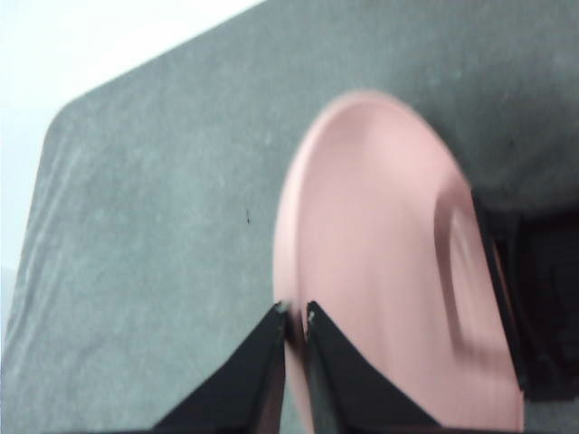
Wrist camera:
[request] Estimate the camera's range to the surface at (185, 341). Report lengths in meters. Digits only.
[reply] 0.389
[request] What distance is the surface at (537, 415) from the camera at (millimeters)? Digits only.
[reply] 250
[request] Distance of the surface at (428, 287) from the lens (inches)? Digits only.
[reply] 9.7
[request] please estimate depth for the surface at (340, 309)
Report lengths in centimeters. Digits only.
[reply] 17.8
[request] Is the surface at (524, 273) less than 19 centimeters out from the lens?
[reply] no
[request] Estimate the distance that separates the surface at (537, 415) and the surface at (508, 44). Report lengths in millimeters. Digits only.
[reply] 287
